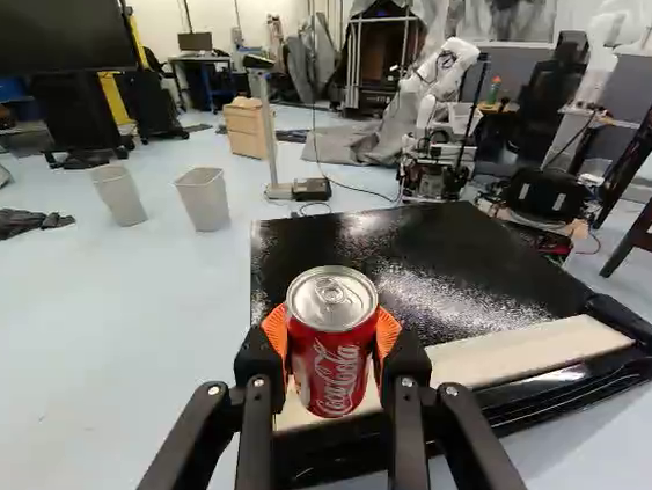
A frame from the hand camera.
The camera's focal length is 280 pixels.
spatial distance the spot at pixel x=192, y=229 to the cream strip seen at x=521, y=350 (meters)	2.19
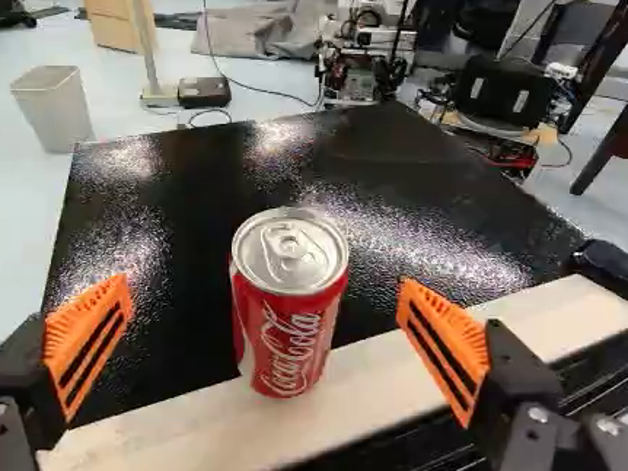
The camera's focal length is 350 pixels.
spatial distance the red drink can seen at x=287, y=301 to the spot at pixel x=197, y=363 (meters)	0.12
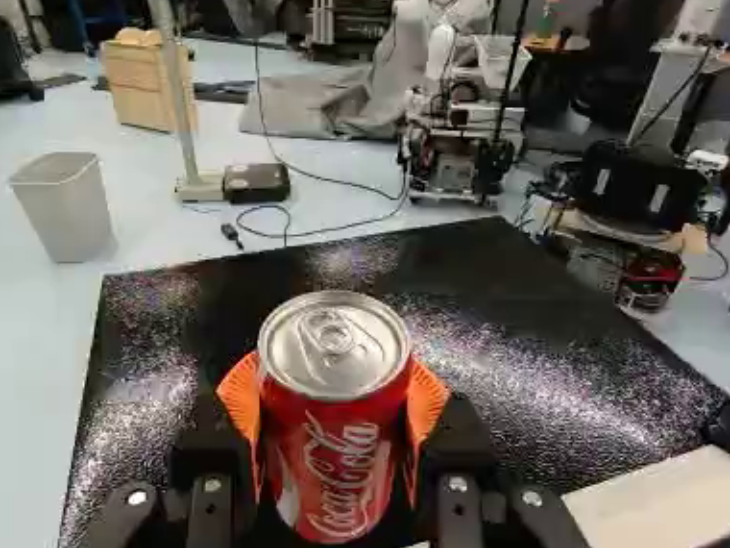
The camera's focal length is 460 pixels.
spatial distance the spot at pixel x=121, y=316 to the red can seen at x=331, y=460 (meters)	0.32
